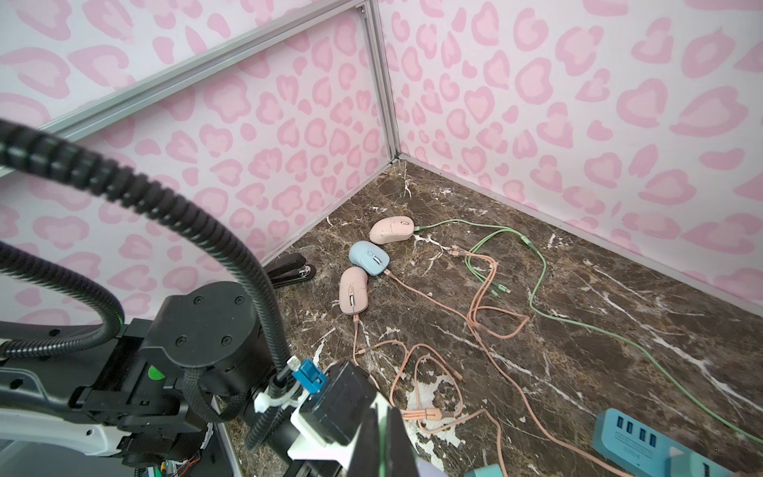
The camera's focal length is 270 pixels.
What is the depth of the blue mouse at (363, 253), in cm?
63.5
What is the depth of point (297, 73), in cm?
61.2
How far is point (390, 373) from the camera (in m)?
0.462
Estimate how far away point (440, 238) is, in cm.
61.7
